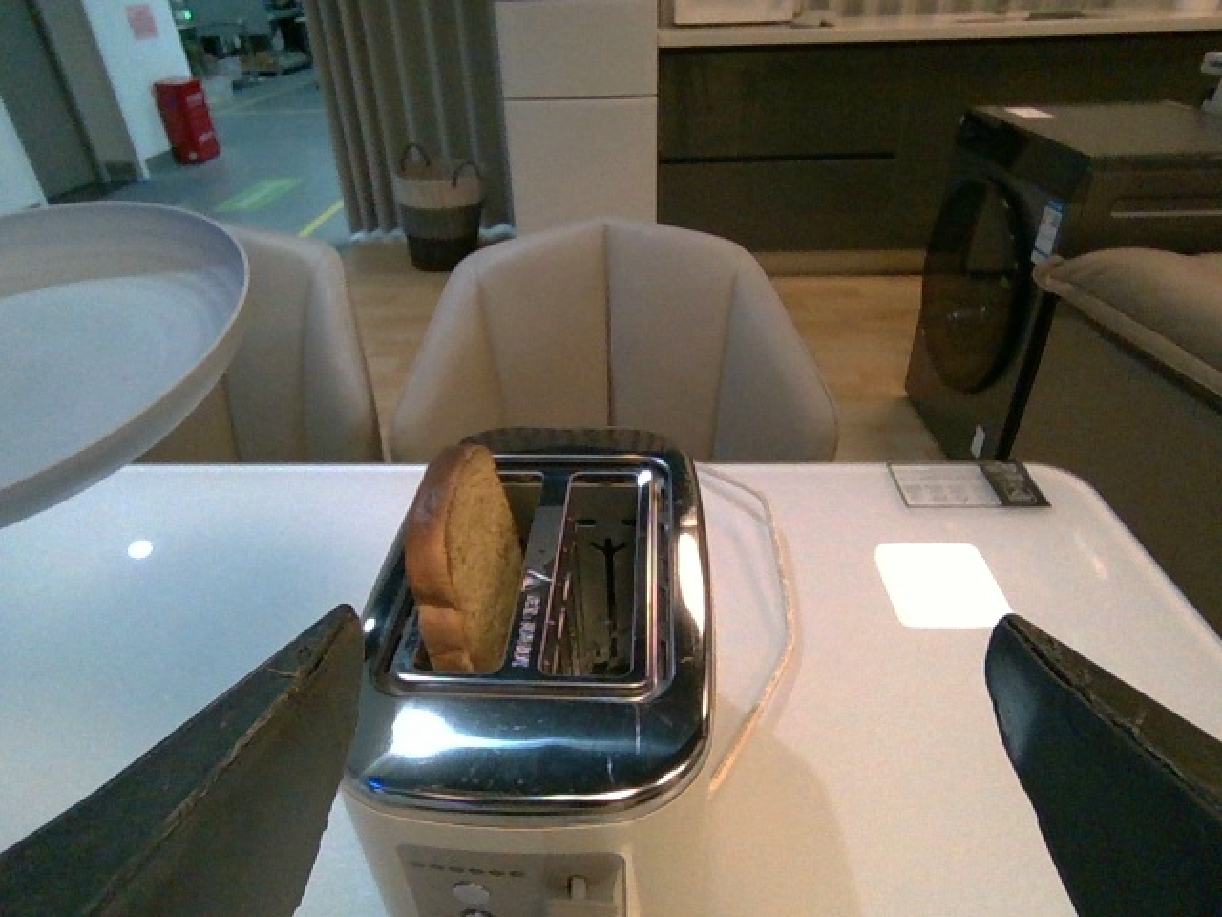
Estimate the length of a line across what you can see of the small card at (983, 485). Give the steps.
Physical span ≈ 13.1 cm
Edge pixels: (898, 485), (1035, 485)
Span in pixels = 1035 − 898 = 137 px
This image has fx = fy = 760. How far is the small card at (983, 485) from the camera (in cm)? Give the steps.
Distance from the camera = focal length × physical span ÷ span in pixels = 760 × 13.1 ÷ 137 = 72.7 cm
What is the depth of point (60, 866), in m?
0.059
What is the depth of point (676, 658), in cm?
29.9
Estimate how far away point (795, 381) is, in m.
0.838
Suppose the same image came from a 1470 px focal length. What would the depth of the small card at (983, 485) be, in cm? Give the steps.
Distance from the camera = focal length × physical span ÷ span in pixels = 1470 × 13.1 ÷ 137 = 140.6 cm
